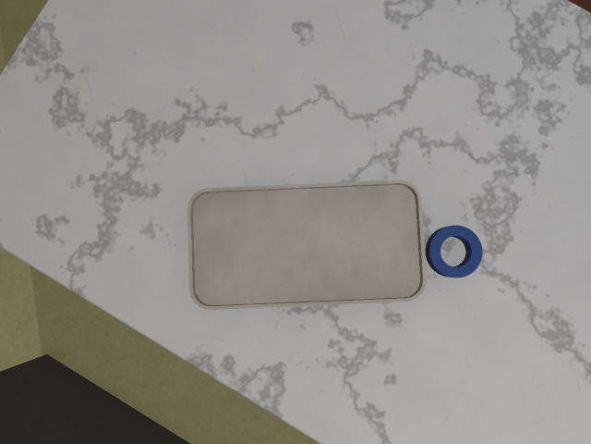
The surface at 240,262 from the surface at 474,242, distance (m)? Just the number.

0.243

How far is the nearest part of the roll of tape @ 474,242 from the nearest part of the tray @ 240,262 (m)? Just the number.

0.004

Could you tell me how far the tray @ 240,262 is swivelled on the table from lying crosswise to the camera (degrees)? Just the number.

2

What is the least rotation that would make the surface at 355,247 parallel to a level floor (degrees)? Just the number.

0

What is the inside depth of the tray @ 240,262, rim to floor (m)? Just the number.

0.012

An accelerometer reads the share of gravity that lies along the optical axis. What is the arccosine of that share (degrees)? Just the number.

4

